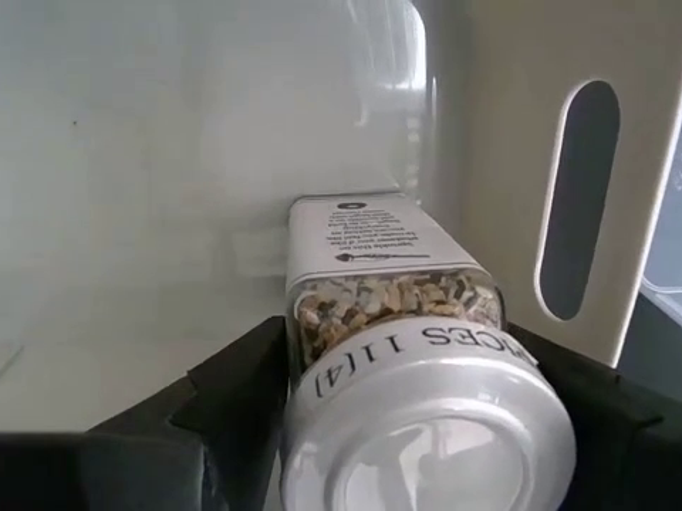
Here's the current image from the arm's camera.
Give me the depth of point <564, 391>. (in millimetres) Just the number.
72

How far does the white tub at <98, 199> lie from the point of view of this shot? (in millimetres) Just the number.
148

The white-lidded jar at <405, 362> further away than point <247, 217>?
no

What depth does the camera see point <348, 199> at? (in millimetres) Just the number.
151

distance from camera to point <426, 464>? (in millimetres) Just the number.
70

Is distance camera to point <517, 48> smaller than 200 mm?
yes

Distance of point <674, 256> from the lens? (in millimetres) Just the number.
189

